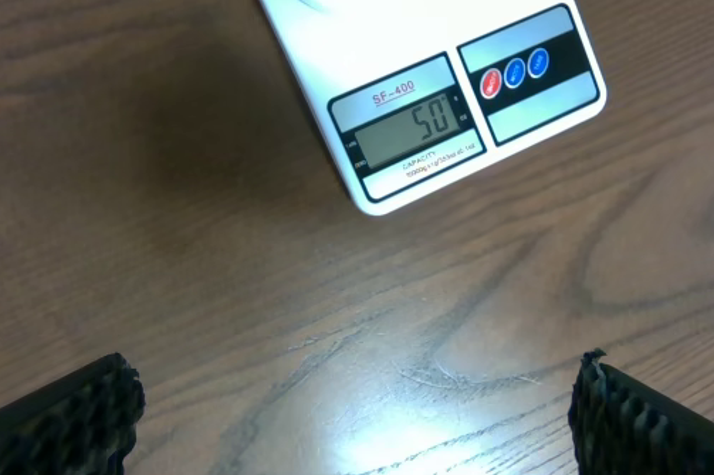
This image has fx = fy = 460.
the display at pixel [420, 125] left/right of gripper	right
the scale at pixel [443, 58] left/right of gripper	right
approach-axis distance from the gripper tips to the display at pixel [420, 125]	159 millimetres
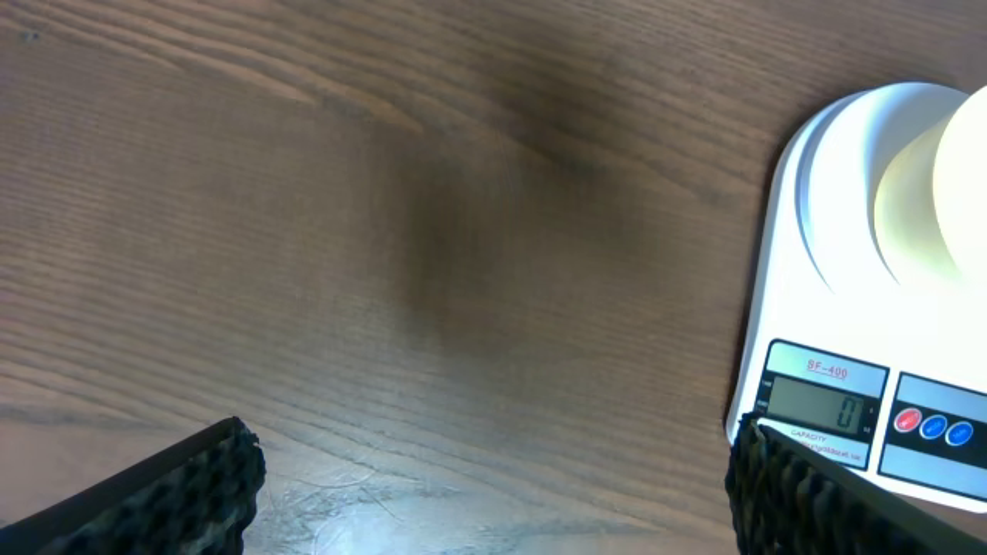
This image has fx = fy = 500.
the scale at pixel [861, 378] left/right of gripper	right
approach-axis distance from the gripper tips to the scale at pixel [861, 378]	139 millimetres
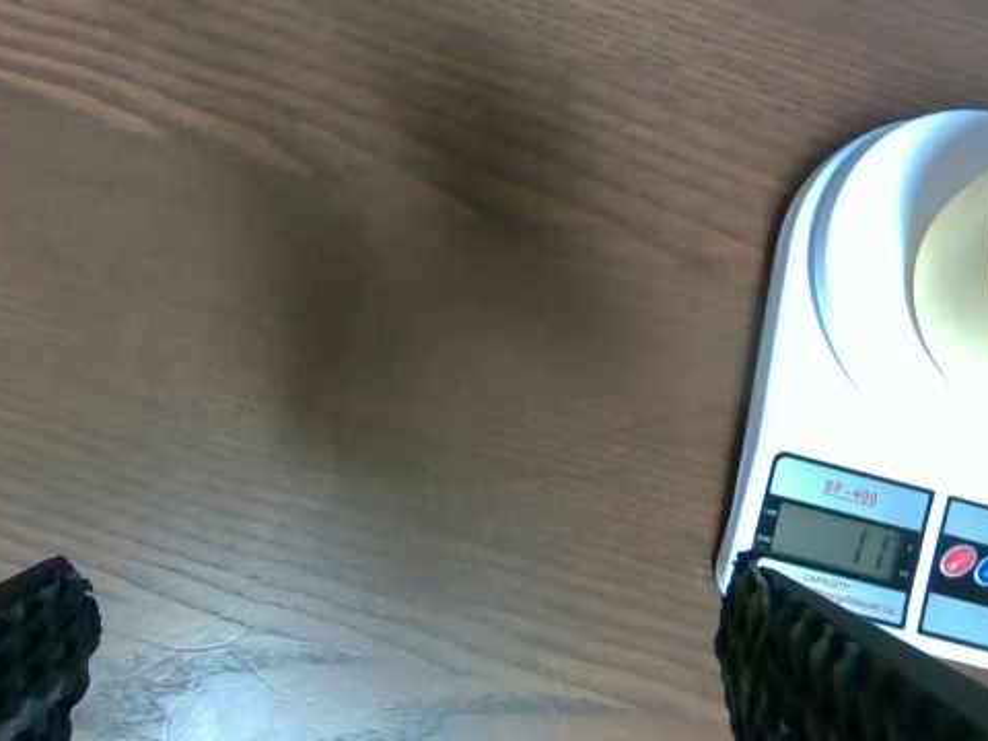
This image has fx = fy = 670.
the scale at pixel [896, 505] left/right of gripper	right
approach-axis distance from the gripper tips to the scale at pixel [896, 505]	139 millimetres
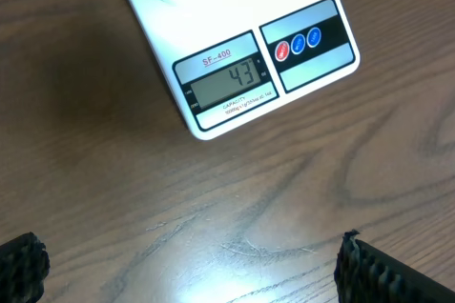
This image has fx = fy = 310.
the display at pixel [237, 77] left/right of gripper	right
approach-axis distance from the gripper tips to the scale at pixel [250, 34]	176 millimetres
